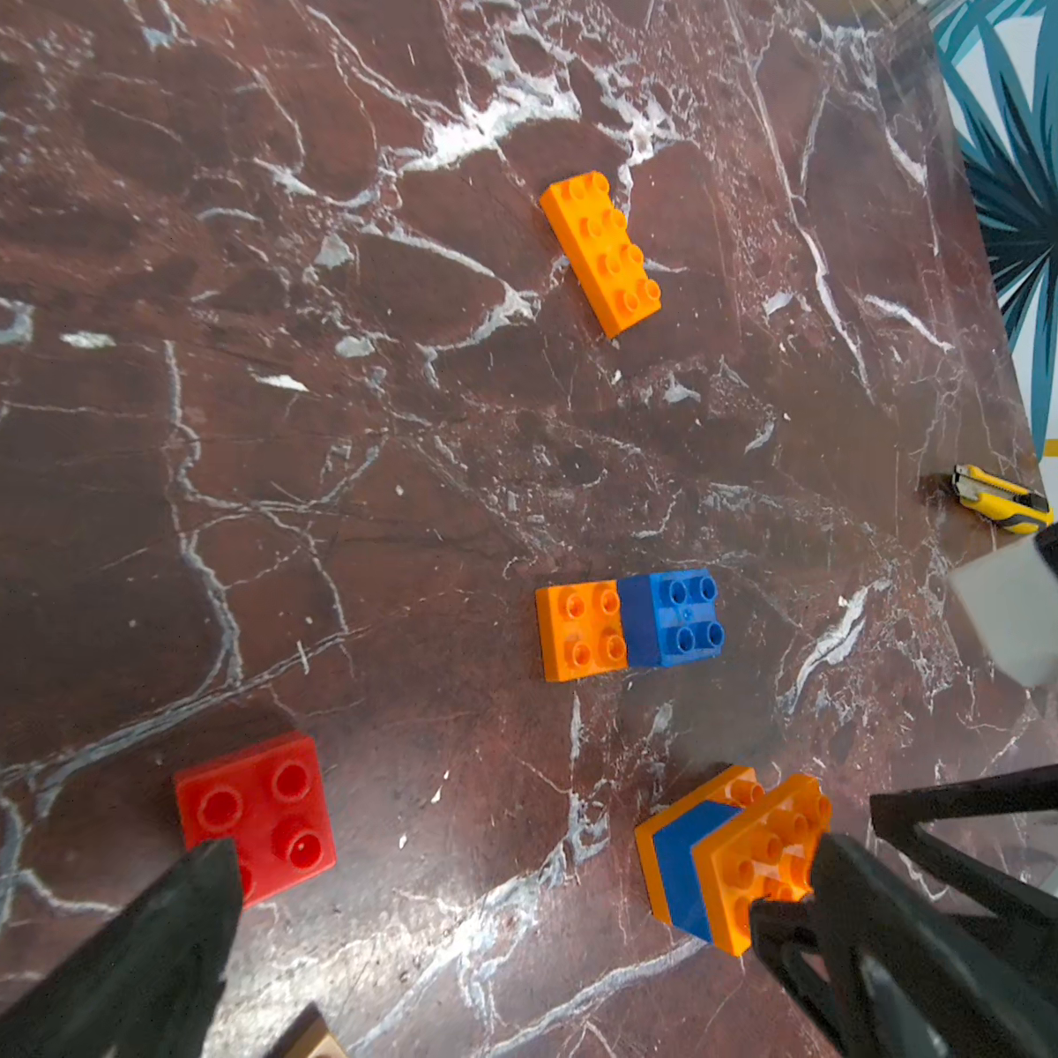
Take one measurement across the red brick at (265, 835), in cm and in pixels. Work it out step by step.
True size ~ 3.4 cm
Opposite edges: (236, 753), (285, 890)
Size in the image = sqrt((285 - 236)**2 + (890 - 753)**2) = 145 px
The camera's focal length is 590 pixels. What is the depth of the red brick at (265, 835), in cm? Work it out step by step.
Distance = focal length * true size / size in the image = 590 * 3.4 / 145 = 13.8 cm
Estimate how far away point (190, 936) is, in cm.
8.1
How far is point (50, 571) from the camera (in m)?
0.15
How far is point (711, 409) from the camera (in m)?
0.30
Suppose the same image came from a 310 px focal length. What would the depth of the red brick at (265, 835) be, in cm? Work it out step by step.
Distance = focal length * true size / size in the image = 310 * 3.4 / 145 = 7.3 cm
